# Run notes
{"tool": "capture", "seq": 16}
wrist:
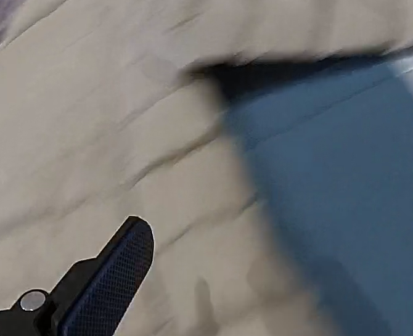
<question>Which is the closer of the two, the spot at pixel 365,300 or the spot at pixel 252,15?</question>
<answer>The spot at pixel 365,300</answer>
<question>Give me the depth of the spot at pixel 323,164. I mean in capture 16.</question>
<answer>Approximately 19.5 cm</answer>
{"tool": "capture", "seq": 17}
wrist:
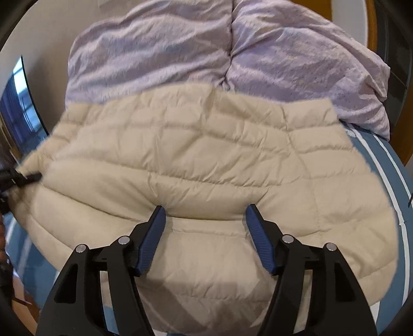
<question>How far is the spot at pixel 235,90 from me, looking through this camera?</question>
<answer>Approximately 36.3 cm</answer>
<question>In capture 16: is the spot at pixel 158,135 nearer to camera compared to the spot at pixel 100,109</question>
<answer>Yes</answer>
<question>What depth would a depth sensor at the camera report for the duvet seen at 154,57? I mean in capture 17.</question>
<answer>Approximately 32.6 cm</answer>
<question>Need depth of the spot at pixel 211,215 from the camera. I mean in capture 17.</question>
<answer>Approximately 11.9 cm</answer>
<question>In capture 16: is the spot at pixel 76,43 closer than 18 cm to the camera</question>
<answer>No</answer>
